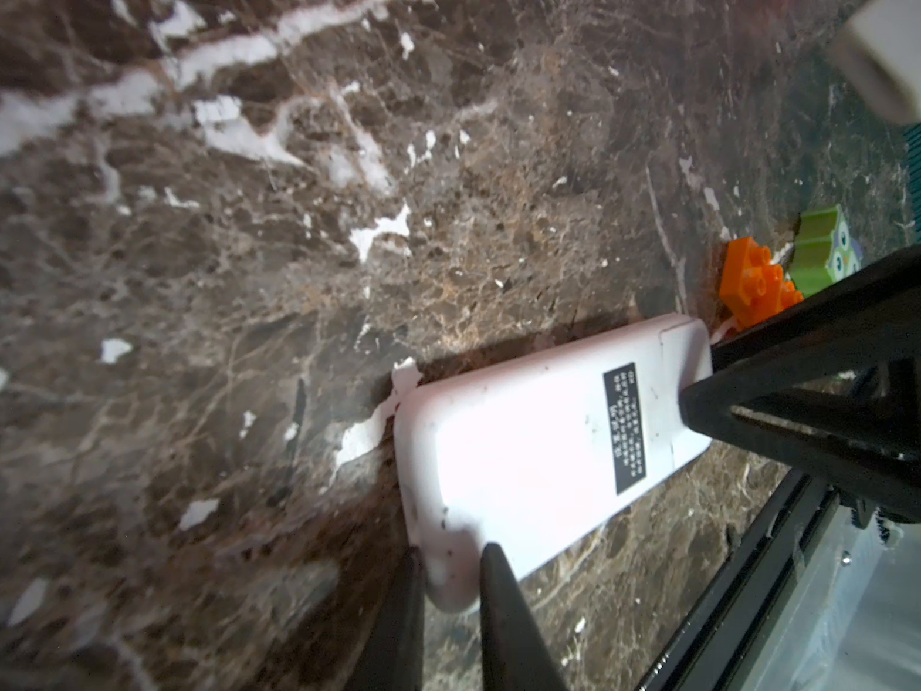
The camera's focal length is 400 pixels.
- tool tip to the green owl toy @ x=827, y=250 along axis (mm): 168
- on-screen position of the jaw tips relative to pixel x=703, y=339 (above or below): below
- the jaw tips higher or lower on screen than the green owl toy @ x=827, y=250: lower
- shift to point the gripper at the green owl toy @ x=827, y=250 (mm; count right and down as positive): +229, -27
